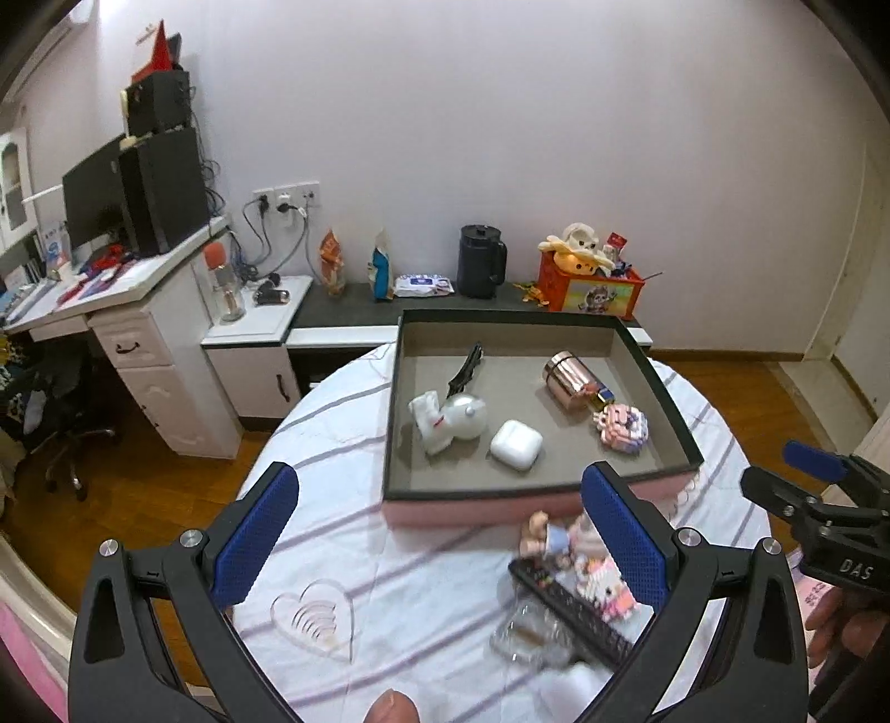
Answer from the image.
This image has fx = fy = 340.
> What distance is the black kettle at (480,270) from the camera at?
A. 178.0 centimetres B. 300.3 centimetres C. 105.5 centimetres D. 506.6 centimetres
C
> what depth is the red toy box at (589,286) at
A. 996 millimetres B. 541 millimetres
A
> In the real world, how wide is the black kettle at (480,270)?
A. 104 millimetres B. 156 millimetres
B
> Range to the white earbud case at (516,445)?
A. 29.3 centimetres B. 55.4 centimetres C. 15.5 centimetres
A
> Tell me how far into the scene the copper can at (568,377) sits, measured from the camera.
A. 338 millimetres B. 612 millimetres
A
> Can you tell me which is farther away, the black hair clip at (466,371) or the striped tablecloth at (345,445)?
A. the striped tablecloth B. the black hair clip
B
